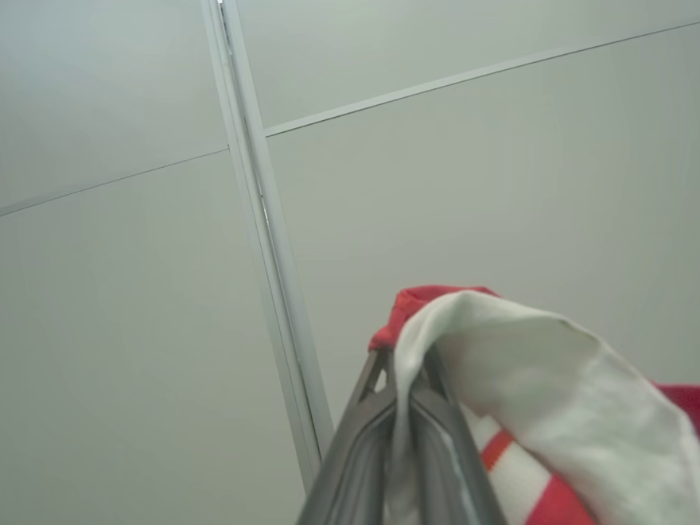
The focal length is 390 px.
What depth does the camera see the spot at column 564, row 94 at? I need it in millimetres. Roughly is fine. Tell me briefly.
Its depth is about 727 millimetres.
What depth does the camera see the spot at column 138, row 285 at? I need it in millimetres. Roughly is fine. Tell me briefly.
Its depth is about 756 millimetres.
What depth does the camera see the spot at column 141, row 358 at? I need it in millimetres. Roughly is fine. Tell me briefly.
Its depth is about 715 millimetres.
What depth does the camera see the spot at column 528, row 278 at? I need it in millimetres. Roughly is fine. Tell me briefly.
Its depth is about 642 millimetres.
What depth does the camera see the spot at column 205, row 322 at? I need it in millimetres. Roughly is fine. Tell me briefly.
Its depth is about 717 millimetres.
